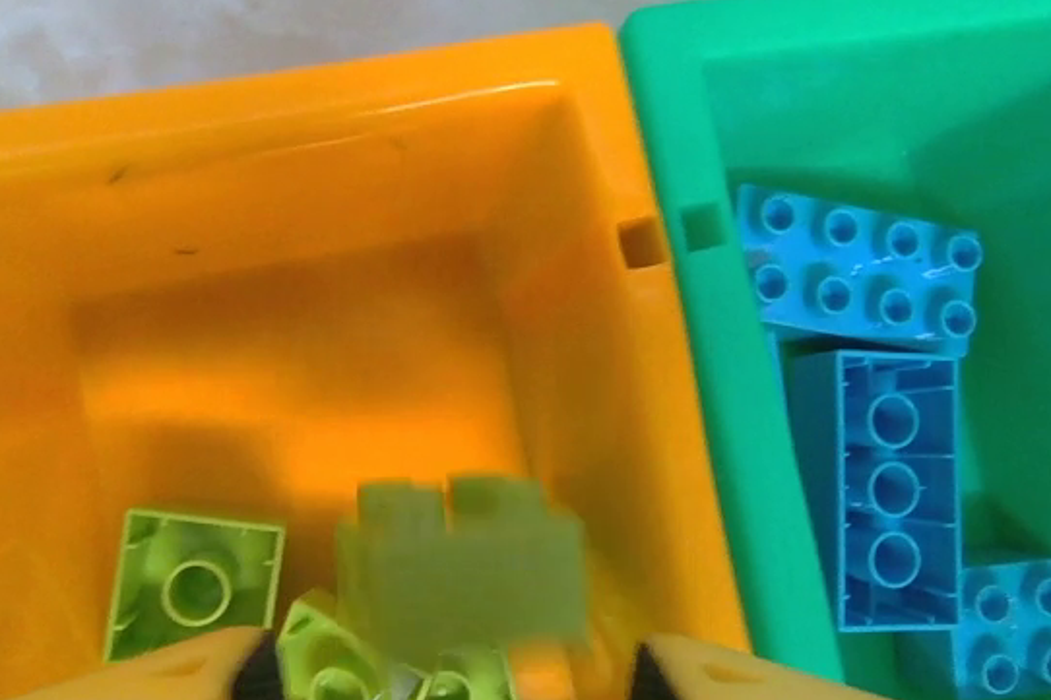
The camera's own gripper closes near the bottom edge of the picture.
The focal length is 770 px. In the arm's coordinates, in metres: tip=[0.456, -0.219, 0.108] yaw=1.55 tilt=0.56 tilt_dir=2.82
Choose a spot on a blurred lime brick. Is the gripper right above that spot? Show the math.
Blurred lime brick: at (462, 569)
Spot straight below the gripper: (421, 619)
Error right in the picture ≈ 0.006 m
Error up in the picture ≈ 0.008 m
Picture right, in the arm's axes = (cos(yaw), sin(yaw)) = (cos(1.55), sin(1.55)) = (0.021, 1.000)
Picture up, in the arm's axes = (-sin(yaw), cos(yaw)) = (-1.000, 0.021)
Move = error right · picture right + error up · picture up = 0.006 · (0.021, 1.000) + 0.008 · (-1.000, 0.021) = (-0.008, 0.006) m
Target = tip + move = (0.456, -0.219) + (-0.008, 0.006) = (0.448, -0.213) m
Length of the move = √((-0.008)² + 0.006²) = 0.010 m
Lined up (within 0.02 m)? 0.010 < 0.02, so yes
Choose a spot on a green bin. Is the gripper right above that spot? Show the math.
Green bin: at (695, 113)
Spot straight below the gripper: (421, 619)
Error right in the picture ≈ 0.038 m
Error up in the picture ≈ 0.078 m
Picture right, in the arm's axes = (cos(yaw), sin(yaw)) = (cos(1.55), sin(1.55)) = (0.021, 1.000)
Picture up, in the arm's axes = (-sin(yaw), cos(yaw)) = (-1.000, 0.021)
Move = error right · picture right + error up · picture up = 0.038 · (0.021, 1.000) + 0.078 · (-1.000, 0.021) = (-0.077, 0.040) m
Target = tip + move = (0.456, -0.219) + (-0.077, 0.040) = (0.379, -0.179) m
Length of the move = √((-0.077)² + 0.040²) = 0.087 m
Lined up (within 0.02 m)? 0.087 ≥ 0.02, so no
